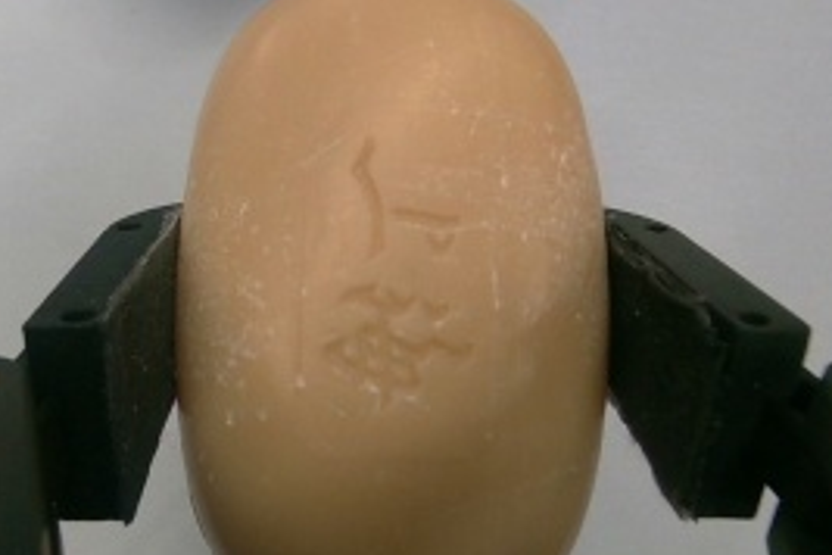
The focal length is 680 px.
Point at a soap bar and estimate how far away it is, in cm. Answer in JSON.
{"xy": [394, 291], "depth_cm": 7.9}
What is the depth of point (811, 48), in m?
0.203
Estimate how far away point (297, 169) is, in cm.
8.5
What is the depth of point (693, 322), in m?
0.076
